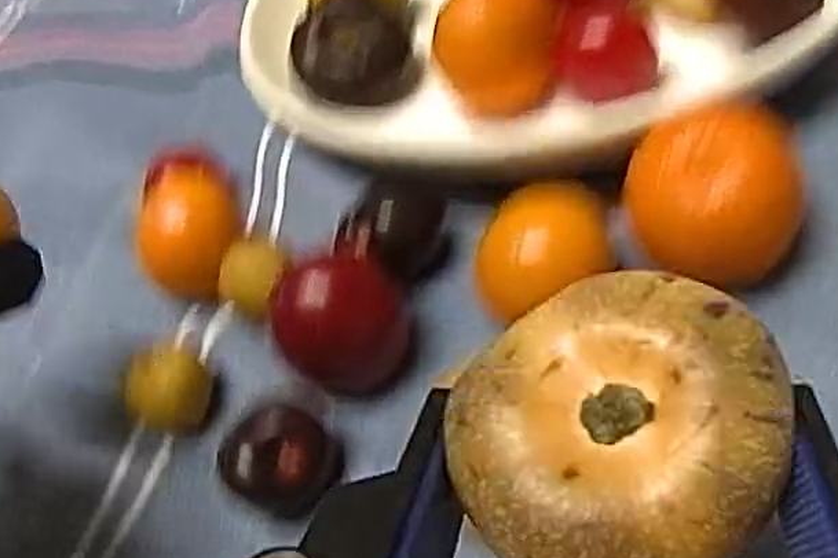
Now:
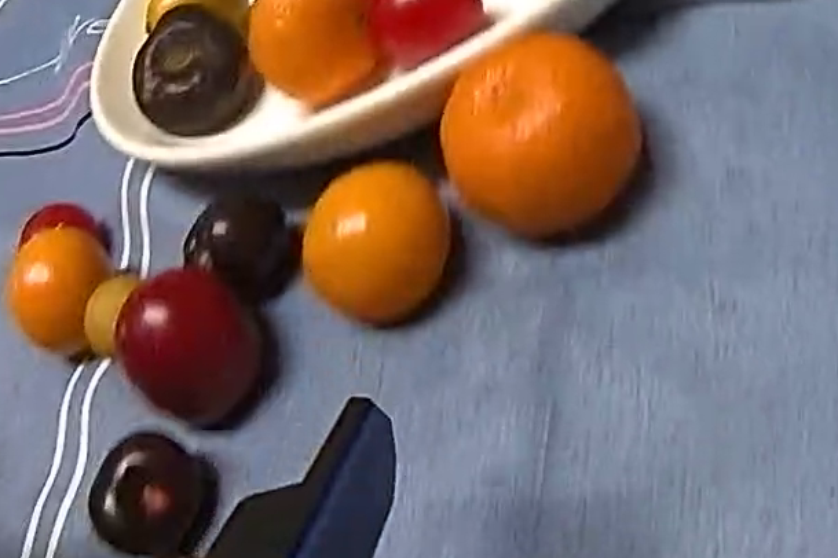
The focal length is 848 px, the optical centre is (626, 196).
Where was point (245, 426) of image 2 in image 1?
[382, 405]
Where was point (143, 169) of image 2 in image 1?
[286, 133]
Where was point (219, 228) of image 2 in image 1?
[385, 221]
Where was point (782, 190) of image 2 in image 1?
out of view
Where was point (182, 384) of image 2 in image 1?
[331, 360]
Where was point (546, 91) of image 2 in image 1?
[737, 164]
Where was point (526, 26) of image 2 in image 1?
[718, 95]
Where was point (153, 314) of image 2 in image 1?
[314, 293]
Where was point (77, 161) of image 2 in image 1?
[204, 103]
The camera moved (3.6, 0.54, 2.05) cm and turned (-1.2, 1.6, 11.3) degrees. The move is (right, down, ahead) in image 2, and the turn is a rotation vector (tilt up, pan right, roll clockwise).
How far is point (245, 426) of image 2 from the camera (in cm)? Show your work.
In image 1: (382, 405)
Lens distortion: too large to triangulate
Depth ~ 19.0 cm
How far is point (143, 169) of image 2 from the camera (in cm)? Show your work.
In image 1: (286, 133)
Lens distortion: too large to triangulate
Depth ~ 26.1 cm
